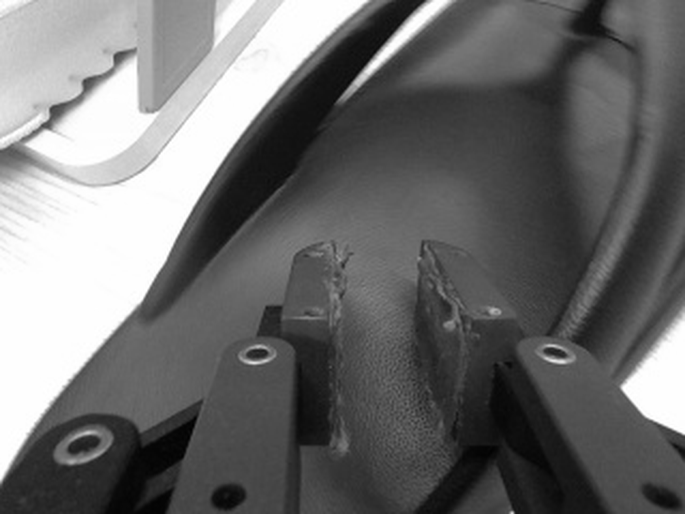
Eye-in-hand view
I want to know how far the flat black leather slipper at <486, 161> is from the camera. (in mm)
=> About 135 millimeters
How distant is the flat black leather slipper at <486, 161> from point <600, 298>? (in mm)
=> About 58 millimeters
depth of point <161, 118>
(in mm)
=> About 169 millimeters
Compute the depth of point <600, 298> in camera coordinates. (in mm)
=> About 89 millimeters
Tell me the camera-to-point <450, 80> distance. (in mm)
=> About 160 millimeters
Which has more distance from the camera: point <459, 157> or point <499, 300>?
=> Point <459, 157>
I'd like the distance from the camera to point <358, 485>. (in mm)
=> About 93 millimeters
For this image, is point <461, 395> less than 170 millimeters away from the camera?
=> Yes
